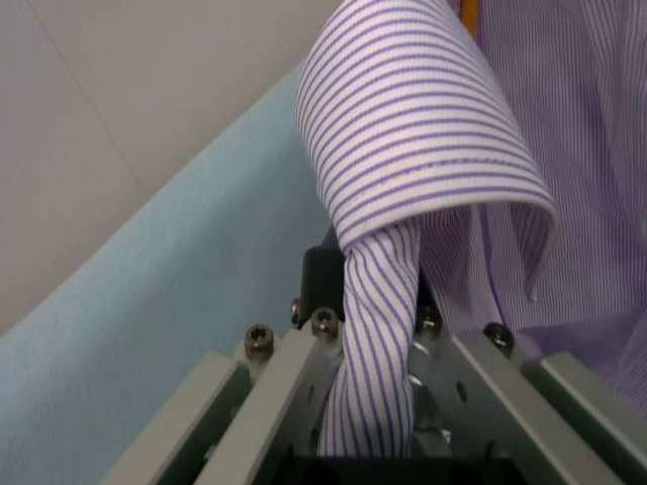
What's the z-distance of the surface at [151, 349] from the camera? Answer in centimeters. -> around 36.3 cm
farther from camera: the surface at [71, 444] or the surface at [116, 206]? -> the surface at [116, 206]
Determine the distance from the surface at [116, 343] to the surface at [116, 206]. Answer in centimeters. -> around 14.8 cm
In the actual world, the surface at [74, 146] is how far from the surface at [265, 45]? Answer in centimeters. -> around 28.0 cm
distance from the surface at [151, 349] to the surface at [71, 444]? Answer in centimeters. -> around 9.6 cm
